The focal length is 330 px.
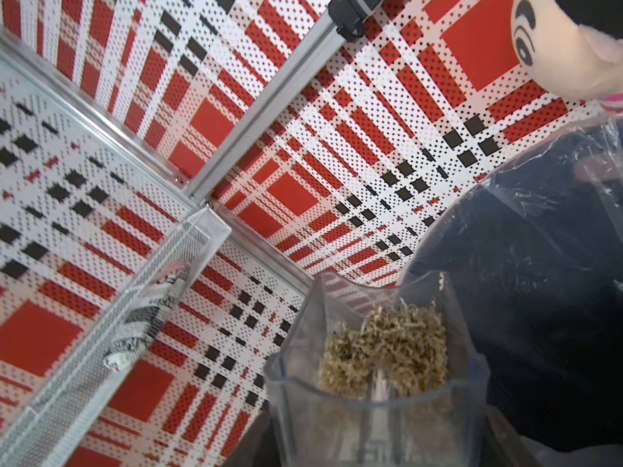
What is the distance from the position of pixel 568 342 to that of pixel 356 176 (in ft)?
1.121

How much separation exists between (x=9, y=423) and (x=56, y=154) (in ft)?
1.159

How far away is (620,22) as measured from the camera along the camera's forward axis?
0.557 ft

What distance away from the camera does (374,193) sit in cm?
51.5

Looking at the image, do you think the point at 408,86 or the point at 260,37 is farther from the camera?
the point at 260,37

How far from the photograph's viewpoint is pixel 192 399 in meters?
0.578

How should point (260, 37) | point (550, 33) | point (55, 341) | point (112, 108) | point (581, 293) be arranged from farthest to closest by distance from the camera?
1. point (112, 108)
2. point (55, 341)
3. point (260, 37)
4. point (581, 293)
5. point (550, 33)

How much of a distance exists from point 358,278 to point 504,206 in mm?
458

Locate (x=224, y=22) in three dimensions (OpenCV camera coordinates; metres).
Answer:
(-0.095, -0.227, 0.419)

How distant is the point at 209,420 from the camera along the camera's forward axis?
1.907ft

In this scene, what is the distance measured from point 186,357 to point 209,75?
413mm

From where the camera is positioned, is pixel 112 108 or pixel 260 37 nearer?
pixel 260 37

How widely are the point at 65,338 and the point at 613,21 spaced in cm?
66.9

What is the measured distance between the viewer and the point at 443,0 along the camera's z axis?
307 millimetres

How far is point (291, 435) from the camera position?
7.8 cm

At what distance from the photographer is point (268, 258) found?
2.329 feet

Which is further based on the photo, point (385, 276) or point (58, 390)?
point (385, 276)

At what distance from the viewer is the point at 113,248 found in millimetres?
589

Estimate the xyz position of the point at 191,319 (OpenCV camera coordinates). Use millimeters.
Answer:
(-199, 141, 616)

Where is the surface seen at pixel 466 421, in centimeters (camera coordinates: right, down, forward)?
(3.6, 4.1, 6.9)

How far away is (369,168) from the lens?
48.4cm

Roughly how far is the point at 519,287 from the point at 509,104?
0.204 meters

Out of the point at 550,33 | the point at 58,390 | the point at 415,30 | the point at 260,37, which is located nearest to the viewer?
the point at 550,33
